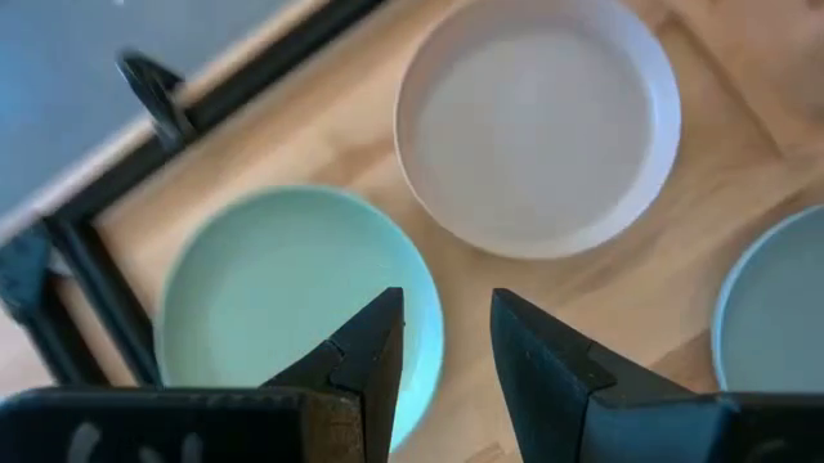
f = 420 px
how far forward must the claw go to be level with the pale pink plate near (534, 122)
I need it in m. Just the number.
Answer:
0.208
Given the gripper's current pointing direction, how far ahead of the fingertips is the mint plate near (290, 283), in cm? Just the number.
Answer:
17.9
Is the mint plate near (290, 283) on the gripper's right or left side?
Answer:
left
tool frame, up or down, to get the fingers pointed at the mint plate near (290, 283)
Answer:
down
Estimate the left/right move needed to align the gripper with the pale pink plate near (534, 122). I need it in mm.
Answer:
right by 74
